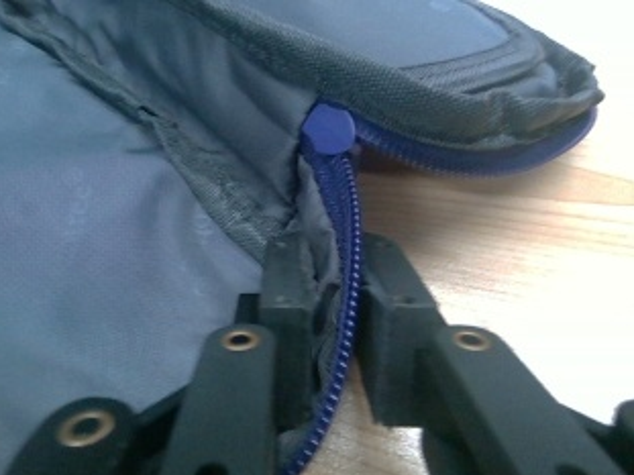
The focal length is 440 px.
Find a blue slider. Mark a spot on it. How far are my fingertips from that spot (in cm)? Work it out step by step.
Where the fingertips would meet: pixel (325, 270), depth ≈ 11.2 cm
Blue slider: pixel (329, 131), depth ≈ 8.7 cm
Ahead = object depth − fingertip depth = 8.7 − 11.2 = -2.5 cm
Right of the fingertips ≈ -0.1 cm
Down from the fingertips ≈ -2.9 cm
Total distance = √(ahead² + right² + down²) = √((-2.5)² + (-0.1)² + (-2.9)²) = 3.8 cm
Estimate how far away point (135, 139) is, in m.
0.138
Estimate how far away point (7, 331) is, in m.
0.110
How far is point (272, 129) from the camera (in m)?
0.095
